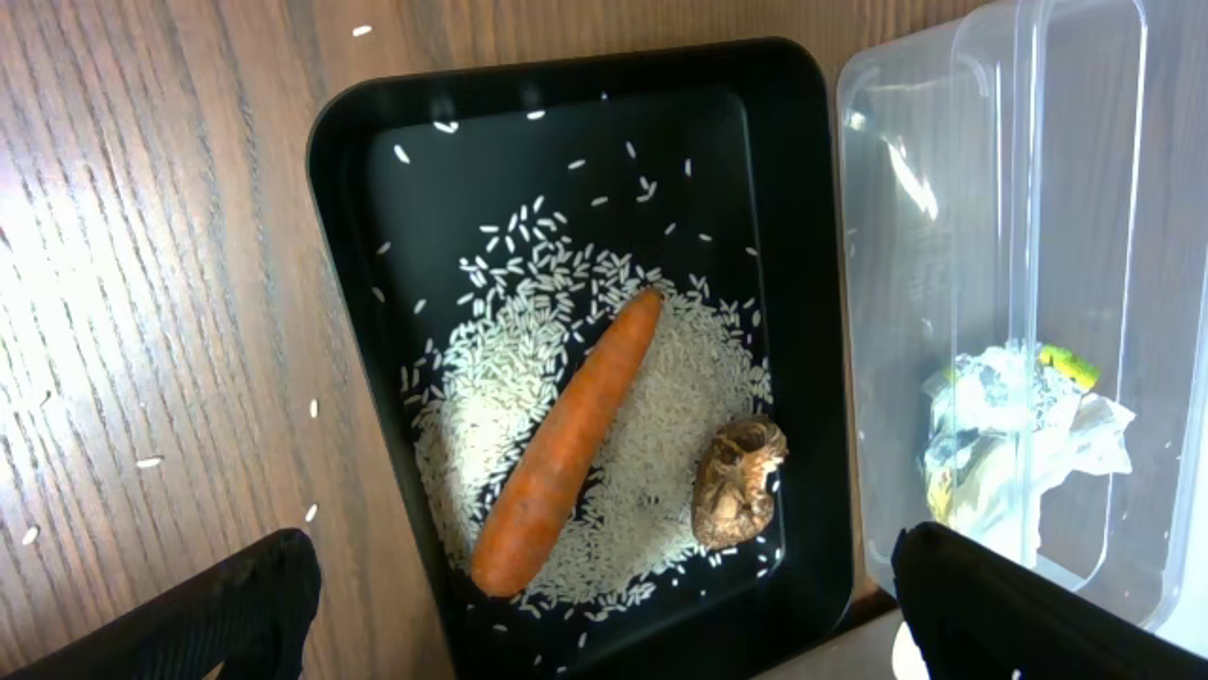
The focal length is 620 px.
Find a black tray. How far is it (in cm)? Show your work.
Location: (720, 104)
Endpoints: (374, 397), (840, 349)
Size in pixels = sqrt((840 - 374)^2 + (397 - 349)^2) = 468 px
Actual size ≈ 19.0 cm
Distance = focal length * actual size / size in pixels = 620 * 19.0 / 468 = 25.2 cm
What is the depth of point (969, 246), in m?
0.330
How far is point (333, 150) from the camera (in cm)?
19.3
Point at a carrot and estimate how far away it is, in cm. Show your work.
Location: (535, 503)
Endpoints: (491, 593), (632, 299)
Size in pixels = sqrt((632 - 491)^2 + (593 - 299)^2) = 326 px
Actual size ≈ 12.8 cm
Distance = focal length * actual size / size in pixels = 620 * 12.8 / 326 = 24.3 cm
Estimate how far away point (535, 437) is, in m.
0.243
